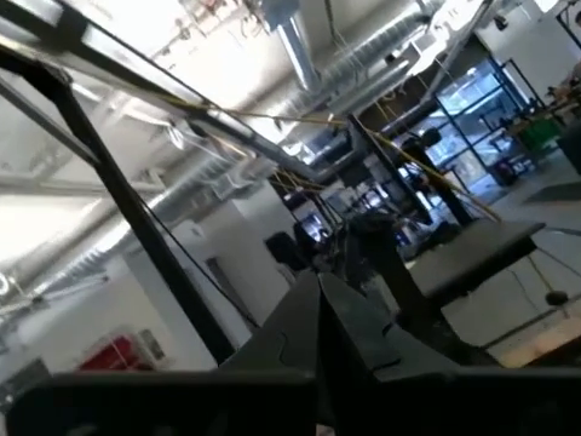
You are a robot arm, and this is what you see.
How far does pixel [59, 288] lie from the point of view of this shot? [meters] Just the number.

5.01

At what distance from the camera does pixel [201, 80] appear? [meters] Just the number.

3.60

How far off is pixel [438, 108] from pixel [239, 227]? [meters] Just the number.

3.36

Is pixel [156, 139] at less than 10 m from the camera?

Yes

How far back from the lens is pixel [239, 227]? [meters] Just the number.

5.75

